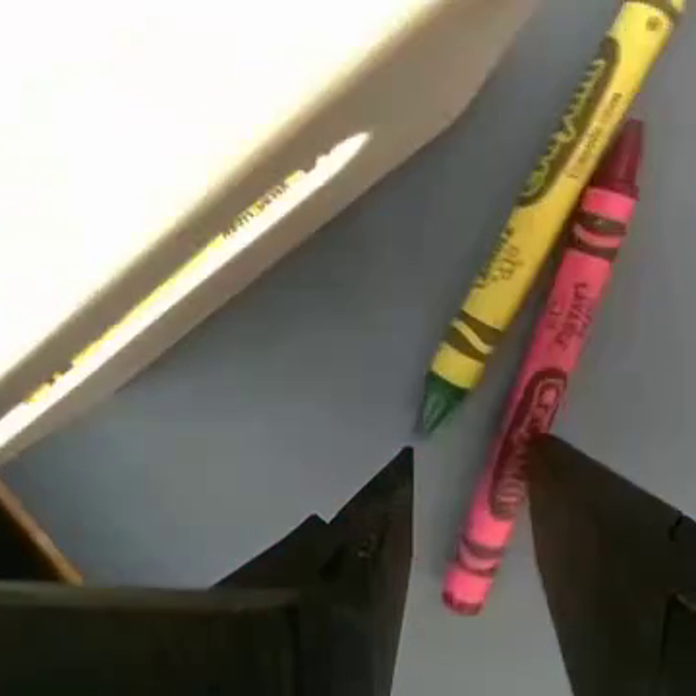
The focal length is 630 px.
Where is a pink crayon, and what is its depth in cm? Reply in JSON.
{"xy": [609, 196], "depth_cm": 10.2}
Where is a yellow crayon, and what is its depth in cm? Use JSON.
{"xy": [511, 281], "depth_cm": 10.5}
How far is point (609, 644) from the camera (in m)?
0.071
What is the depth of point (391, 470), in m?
0.087
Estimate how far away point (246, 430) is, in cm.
12.4
